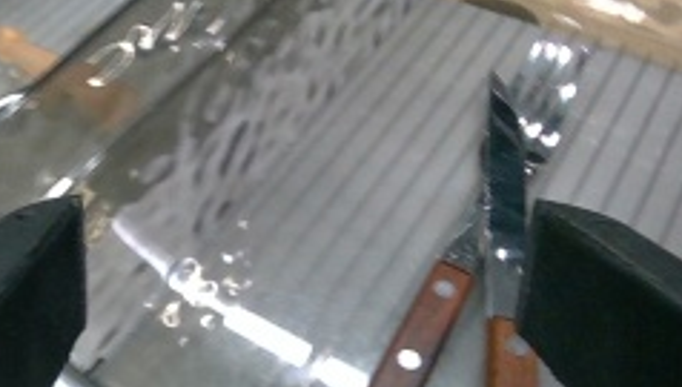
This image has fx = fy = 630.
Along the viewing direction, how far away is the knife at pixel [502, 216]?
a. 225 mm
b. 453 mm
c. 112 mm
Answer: a
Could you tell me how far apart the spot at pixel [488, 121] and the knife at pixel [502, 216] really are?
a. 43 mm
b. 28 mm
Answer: a
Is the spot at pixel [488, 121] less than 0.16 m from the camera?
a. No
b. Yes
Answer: a
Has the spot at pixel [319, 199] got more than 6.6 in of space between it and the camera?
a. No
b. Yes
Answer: b
